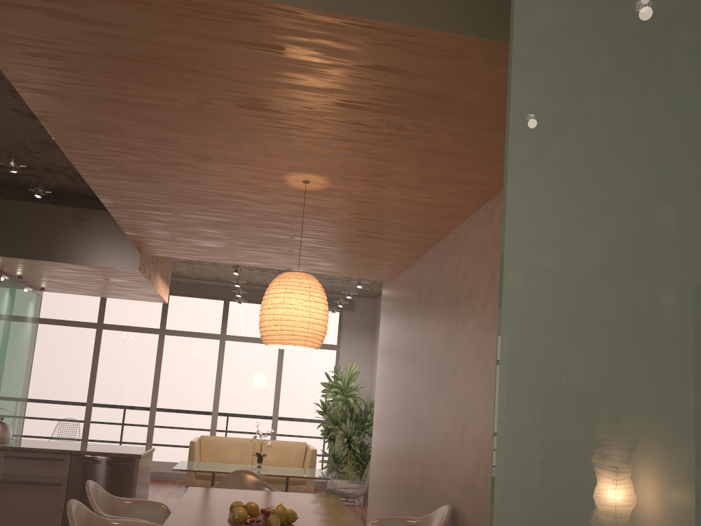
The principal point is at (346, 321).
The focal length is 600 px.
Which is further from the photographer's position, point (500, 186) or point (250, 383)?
point (250, 383)

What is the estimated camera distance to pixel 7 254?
5877 mm

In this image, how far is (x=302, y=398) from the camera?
10.5m

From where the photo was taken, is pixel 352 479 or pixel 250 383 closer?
pixel 352 479

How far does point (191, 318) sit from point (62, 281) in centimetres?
343

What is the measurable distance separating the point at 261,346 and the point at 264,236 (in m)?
5.63

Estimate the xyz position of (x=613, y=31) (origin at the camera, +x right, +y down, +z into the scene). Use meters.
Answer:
(0.46, -0.50, 1.03)

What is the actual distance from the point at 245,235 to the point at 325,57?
2822mm

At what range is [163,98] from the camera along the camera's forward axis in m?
2.81

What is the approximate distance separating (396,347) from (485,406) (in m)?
2.41

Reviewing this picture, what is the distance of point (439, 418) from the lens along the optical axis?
439cm

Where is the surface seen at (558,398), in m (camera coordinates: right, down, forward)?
(0.33, 0.12, 0.94)

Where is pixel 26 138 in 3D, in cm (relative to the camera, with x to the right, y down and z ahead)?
(-260, -149, 492)

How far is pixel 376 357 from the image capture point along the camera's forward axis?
34.3 feet

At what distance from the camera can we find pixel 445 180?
354 centimetres

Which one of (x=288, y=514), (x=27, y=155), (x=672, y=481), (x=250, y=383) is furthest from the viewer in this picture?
(x=250, y=383)

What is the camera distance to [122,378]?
10.1m

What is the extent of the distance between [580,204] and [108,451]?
509 centimetres

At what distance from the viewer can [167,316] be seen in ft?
33.9

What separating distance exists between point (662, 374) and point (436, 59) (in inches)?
69.2

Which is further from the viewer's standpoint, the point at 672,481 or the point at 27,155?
the point at 27,155

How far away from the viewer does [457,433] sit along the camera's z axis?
3980 millimetres

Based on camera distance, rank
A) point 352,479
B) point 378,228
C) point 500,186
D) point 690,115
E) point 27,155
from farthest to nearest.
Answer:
point 352,479, point 27,155, point 378,228, point 500,186, point 690,115
